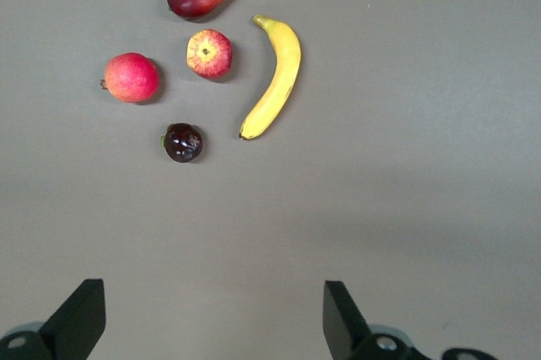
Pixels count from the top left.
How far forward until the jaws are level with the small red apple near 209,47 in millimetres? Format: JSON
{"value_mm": 382}
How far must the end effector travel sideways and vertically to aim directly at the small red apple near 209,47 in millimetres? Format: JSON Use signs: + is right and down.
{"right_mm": -30, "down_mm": -189}
